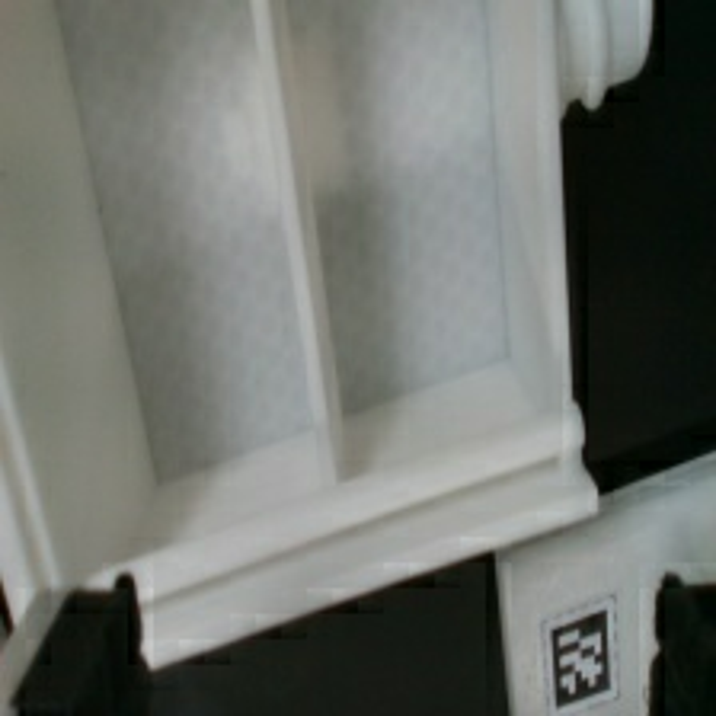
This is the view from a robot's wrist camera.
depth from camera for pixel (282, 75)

11.7 centimetres

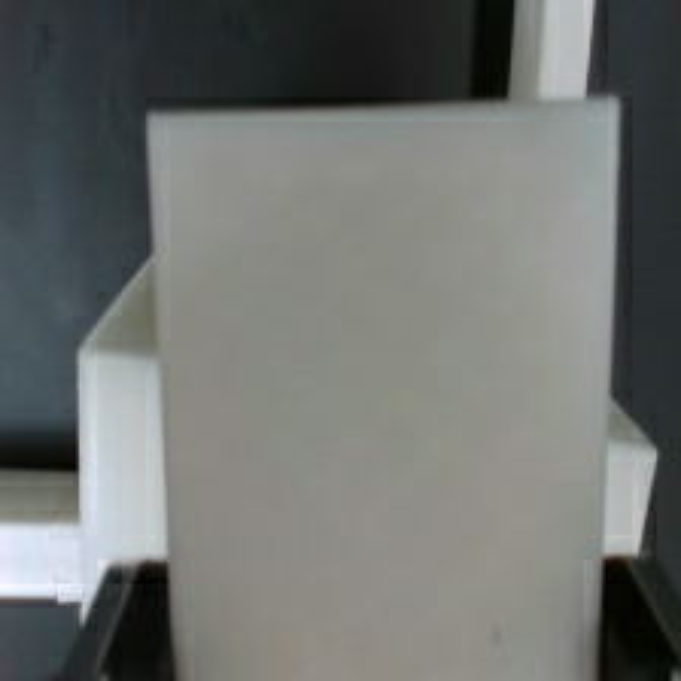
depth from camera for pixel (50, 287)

21.9 centimetres

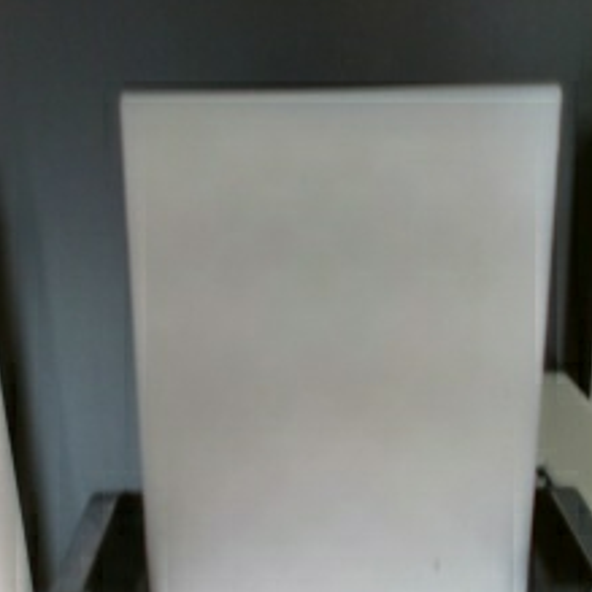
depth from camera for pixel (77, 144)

23.1 centimetres

